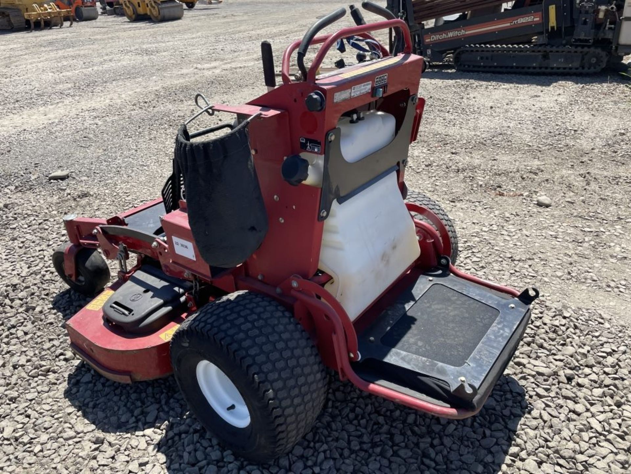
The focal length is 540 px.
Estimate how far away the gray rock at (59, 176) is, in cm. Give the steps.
Endpoints: (48, 175), (69, 174)
Physical span ≈ 25.7 cm
Apparent span = √((69 - 48)² + (175 - 174)²) = 21 px
Depth = focal length · physical span / apparent span = 540 · 25.7 / 21 = 660.9 cm
